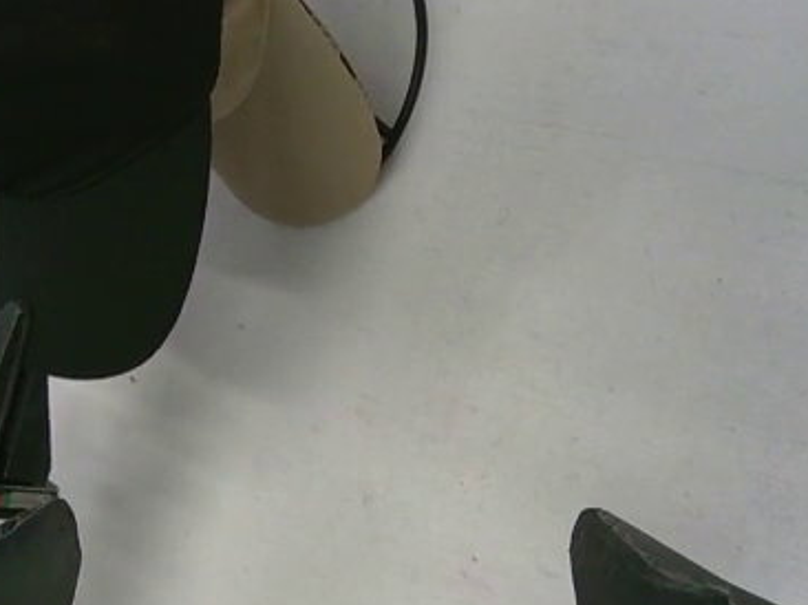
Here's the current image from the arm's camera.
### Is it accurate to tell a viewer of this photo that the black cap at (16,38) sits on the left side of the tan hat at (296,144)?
yes

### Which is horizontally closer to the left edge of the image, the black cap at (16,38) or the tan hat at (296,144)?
the black cap

